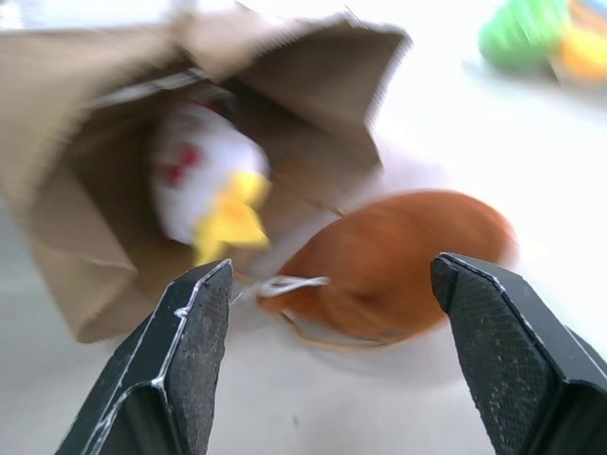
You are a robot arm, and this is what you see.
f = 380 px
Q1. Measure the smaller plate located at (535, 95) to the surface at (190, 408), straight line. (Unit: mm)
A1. Not in the image.

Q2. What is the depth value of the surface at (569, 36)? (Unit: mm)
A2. 336

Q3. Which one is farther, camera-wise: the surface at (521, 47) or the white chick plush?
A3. surface at (521, 47)

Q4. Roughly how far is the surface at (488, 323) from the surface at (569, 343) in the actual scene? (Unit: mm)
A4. 15

